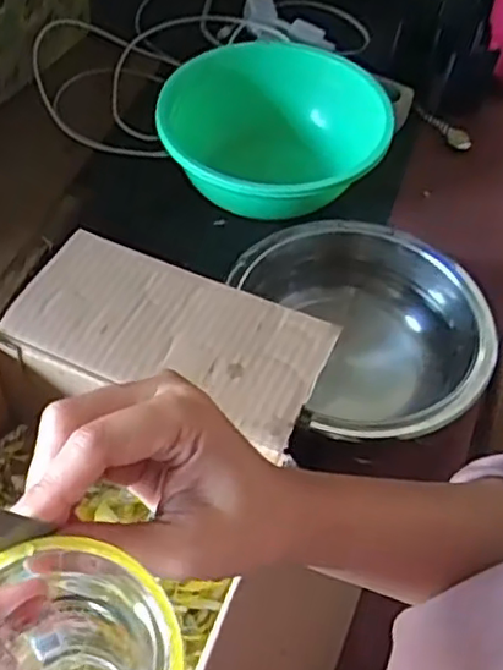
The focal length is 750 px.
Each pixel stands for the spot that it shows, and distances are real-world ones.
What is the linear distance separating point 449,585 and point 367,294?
16.54 inches

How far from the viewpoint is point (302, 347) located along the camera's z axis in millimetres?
557

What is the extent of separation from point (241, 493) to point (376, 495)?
9.2cm

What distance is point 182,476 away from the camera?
0.25 metres

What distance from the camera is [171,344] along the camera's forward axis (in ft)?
1.79

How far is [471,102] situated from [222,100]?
29.5 cm

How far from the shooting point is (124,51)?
93.3 centimetres

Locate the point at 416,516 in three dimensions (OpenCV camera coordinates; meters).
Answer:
(0.069, 0.078, 0.324)

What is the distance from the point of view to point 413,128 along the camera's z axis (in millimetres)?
928

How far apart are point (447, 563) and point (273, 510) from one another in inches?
3.98

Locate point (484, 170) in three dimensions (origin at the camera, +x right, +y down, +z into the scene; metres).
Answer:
(0.256, -0.180, 0.910)

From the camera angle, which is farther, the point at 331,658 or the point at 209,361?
the point at 209,361

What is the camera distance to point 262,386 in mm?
527

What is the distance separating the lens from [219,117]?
85.2 centimetres

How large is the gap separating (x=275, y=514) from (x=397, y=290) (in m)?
0.48

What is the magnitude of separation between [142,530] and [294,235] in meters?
0.49

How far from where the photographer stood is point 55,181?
0.83m

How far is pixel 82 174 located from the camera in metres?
0.84

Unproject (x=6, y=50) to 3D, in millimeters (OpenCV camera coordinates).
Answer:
(-273, -312, 839)
